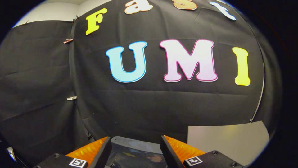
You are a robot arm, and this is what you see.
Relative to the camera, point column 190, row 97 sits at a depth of 630 millimetres.
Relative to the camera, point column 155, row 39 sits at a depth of 623 millimetres.
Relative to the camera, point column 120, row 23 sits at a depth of 652 millimetres.
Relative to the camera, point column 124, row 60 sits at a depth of 713 millimetres.
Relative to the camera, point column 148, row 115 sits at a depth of 736 millimetres.
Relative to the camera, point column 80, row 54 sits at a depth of 809 millimetres.
